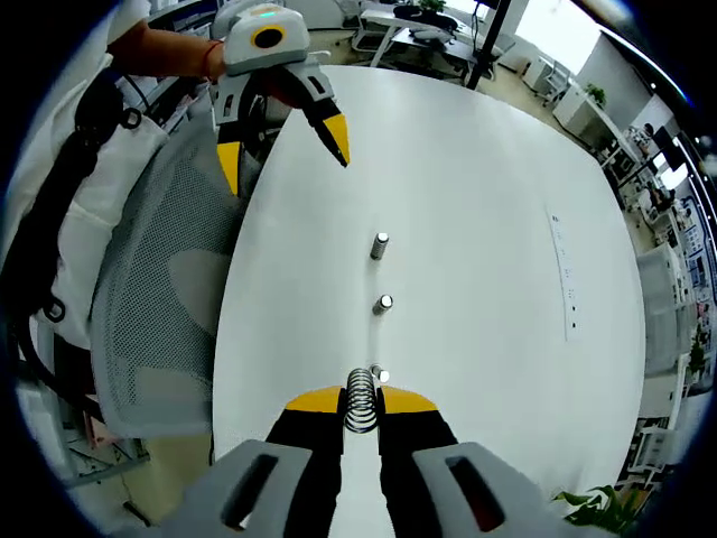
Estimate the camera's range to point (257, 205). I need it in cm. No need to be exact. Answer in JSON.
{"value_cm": 33}
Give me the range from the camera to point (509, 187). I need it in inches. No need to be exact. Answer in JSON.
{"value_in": 15}
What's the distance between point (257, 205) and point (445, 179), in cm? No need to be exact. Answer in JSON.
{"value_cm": 32}
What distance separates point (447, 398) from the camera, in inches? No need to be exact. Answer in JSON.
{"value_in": 11}
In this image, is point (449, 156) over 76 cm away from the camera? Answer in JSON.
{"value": false}
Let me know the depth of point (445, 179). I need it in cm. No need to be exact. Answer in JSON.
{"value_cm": 37}
